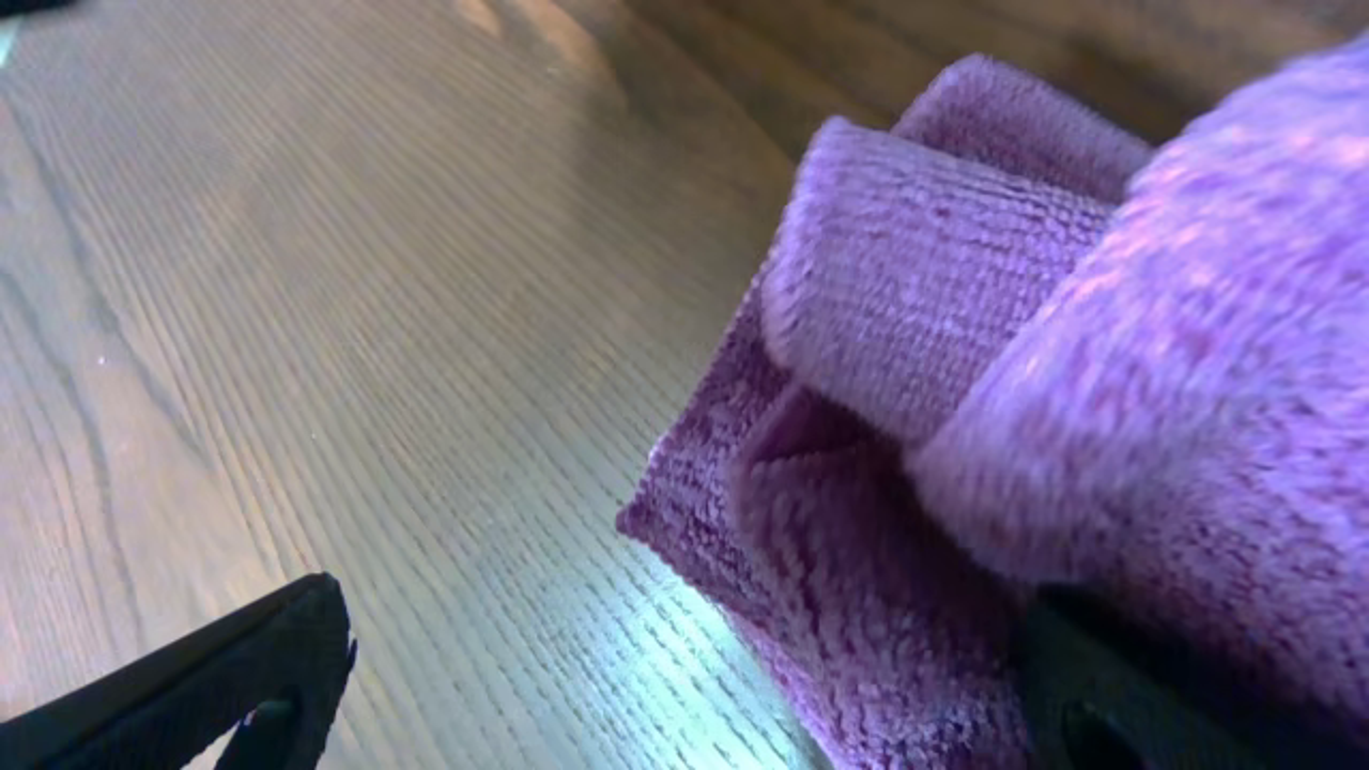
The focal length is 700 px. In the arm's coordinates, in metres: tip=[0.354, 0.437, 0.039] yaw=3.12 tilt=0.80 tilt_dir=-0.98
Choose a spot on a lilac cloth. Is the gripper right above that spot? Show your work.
Lilac cloth: pixel (1100, 392)
Spot straight below the gripper: (799, 605)
Offset right in the picture ~ 0.052 m
Offset up in the picture ~ 0.027 m
Picture right, in the arm's axes = (cos(yaw), sin(yaw)) = (cos(3.12), sin(3.12)) = (-1.000, 0.022)
Picture up, in the arm's axes = (-sin(yaw), cos(yaw)) = (-0.022, -1.000)
Move = offset right * picture right + offset up * picture up = 0.052 * (-1.000, 0.022) + 0.027 * (-0.022, -1.000) = (-0.053, -0.026) m
Target = tip + move = (0.354, 0.437) + (-0.053, -0.026) = (0.301, 0.411) m
Length of the move = sqrt((-0.053)**2 + (-0.026)**2) = 0.059 m
Lined up (within 0.02 m)? 0.059 >= 0.02, so no
